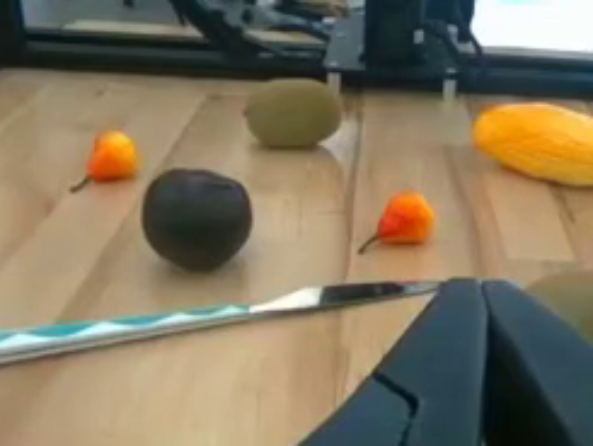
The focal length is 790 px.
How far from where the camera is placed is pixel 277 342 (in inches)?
15.32

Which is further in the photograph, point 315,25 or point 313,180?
point 315,25

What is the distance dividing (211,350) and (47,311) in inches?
3.56

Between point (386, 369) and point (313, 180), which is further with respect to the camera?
point (313, 180)

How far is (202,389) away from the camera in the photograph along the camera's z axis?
36.2cm

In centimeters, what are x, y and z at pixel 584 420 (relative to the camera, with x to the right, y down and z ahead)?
(2.4, 1.7, 6.4)

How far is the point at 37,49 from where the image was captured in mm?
766

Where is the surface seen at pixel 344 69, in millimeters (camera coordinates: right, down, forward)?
(46, -142, 719)

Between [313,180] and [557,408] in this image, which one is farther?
[313,180]

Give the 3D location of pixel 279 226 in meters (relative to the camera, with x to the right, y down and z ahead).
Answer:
(-0.008, 0.002, 0.493)

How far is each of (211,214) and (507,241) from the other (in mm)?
182

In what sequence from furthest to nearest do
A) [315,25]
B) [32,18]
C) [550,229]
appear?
[315,25] > [32,18] > [550,229]

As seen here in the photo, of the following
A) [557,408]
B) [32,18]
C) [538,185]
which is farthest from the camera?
[32,18]

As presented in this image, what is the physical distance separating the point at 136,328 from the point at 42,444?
0.071 m

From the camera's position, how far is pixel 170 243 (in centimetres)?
43.0

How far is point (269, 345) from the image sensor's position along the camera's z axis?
389 mm

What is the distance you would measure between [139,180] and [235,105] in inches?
6.23

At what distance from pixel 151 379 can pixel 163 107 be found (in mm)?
356

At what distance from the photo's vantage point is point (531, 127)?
0.546 meters

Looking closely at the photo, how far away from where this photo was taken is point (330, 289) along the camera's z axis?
1.403 ft

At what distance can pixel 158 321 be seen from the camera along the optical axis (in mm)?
393

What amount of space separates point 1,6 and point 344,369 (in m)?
0.536

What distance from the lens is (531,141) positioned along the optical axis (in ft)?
1.783
